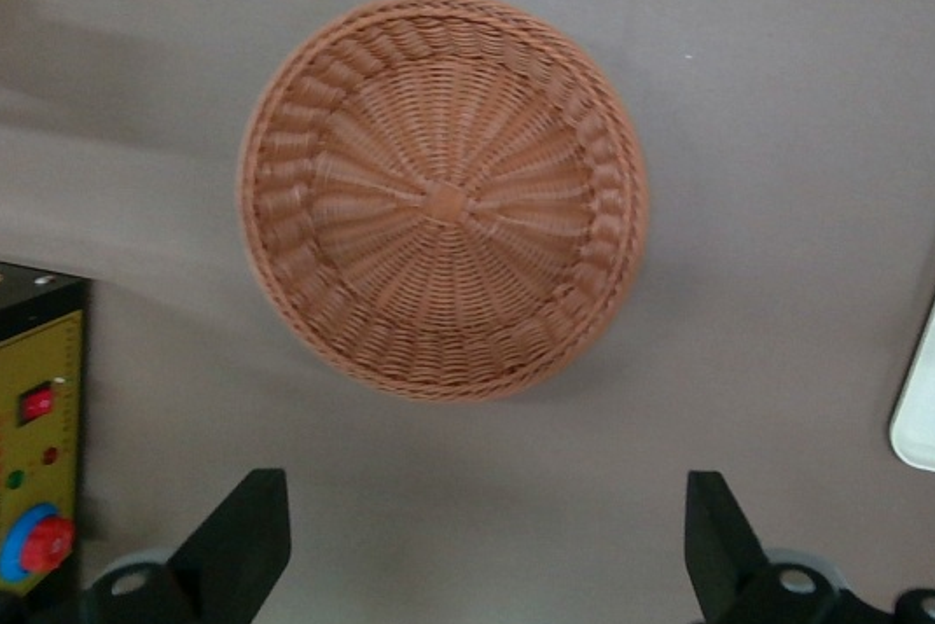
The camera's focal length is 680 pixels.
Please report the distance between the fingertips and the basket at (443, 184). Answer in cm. 37.8 centimetres
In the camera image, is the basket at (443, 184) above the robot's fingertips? yes
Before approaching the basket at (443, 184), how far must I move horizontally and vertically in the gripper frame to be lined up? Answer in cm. left by 6.2 centimetres / up by 5.3 centimetres
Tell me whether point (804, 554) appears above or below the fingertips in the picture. below
